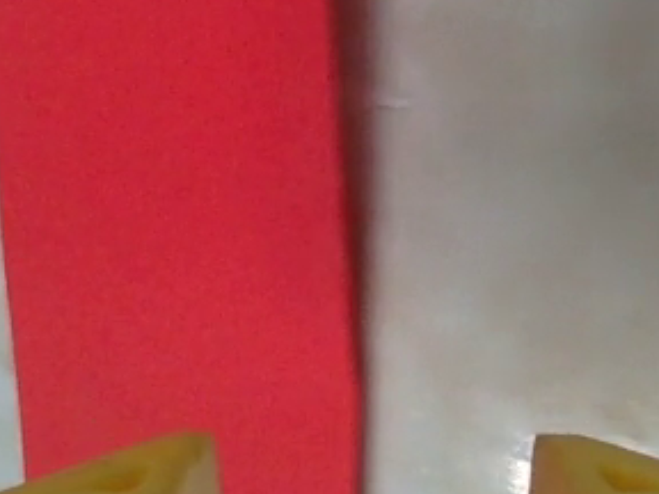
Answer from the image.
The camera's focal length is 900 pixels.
A string stretched from the spot at x=399, y=218 to the spot at x=474, y=110 would measure 23 millimeters.
The distance from the camera to the spot at x=474, y=110 comes out to 131 millimeters.
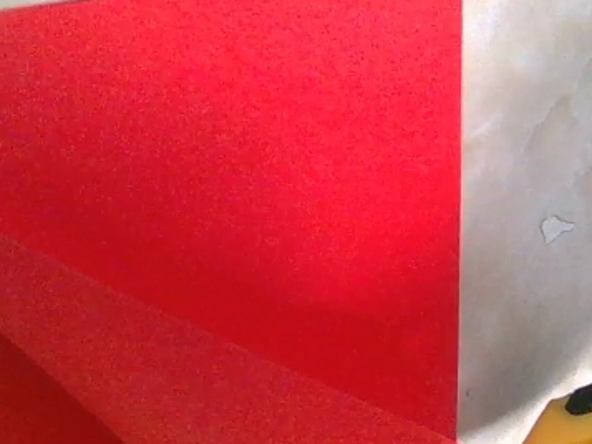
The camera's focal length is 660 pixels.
A string stretched from the spot at x=377, y=421 to the spot at x=493, y=355 would measure 75 millimeters.
The distance from the camera to the spot at x=377, y=421 comes out to 81 millimeters.
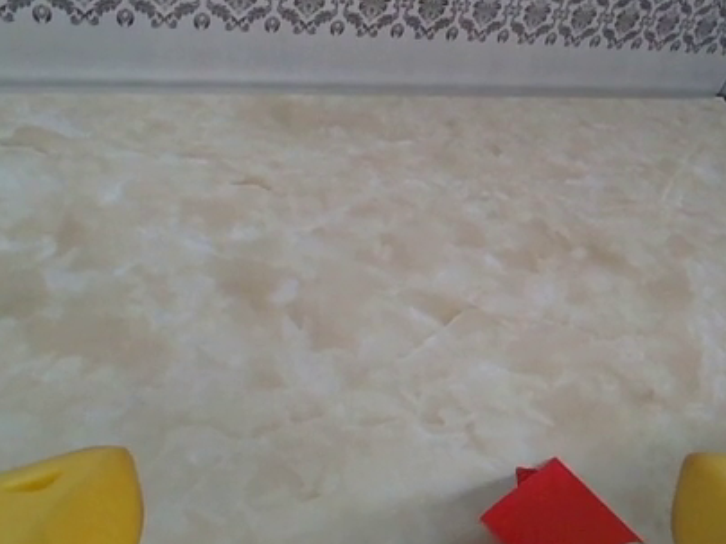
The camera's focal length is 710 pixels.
A string stretched from the spot at x=475, y=180 to the spot at x=507, y=482 would measure 270 millimeters.
The distance from the camera to the spot at x=302, y=385 comes out to 409 millimeters.
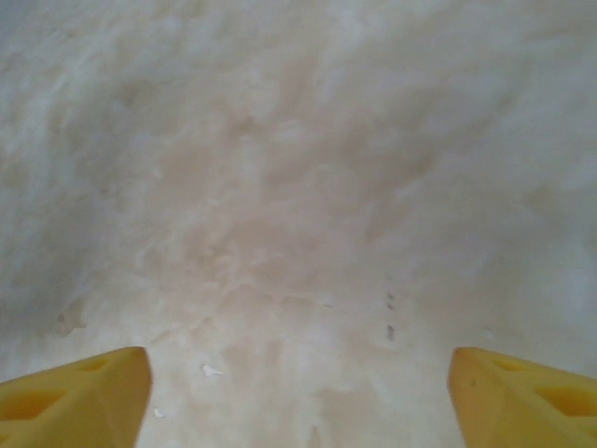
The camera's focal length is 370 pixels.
A string stretched from the spot at x=122, y=284 to the spot at x=229, y=231 would measure 109 millimeters.
The distance from the camera to the spot at x=122, y=284 comes out to 276 millimeters.
